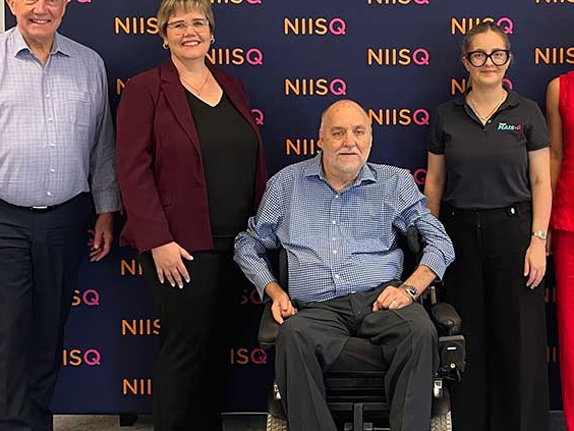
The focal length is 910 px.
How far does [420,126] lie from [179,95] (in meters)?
0.99

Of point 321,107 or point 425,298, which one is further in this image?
point 321,107

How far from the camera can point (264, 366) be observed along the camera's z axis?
378 centimetres

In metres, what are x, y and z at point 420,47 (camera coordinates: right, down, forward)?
(0.53, -0.67, 3.59)

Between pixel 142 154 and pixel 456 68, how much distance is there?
1.29m

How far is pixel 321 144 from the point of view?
3096 mm

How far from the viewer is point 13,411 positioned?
10.9 feet

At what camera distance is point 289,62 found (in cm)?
364

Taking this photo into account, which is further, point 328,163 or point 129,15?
point 129,15

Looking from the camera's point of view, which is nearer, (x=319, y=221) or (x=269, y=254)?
(x=319, y=221)

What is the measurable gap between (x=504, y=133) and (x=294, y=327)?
3.56 ft

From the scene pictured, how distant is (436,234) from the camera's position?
3.09 m

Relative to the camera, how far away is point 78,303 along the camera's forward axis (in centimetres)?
381

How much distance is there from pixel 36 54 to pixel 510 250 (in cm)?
182

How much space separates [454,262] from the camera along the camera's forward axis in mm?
3337

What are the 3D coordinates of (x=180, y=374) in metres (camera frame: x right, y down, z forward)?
(-0.38, 0.57, 3.31)

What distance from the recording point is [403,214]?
3.10 m

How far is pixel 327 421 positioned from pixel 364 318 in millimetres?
362

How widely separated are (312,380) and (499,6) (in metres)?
1.73

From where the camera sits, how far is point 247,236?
3.17 m

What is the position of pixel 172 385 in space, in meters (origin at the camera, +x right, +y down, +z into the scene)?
(-0.41, 0.61, 3.32)
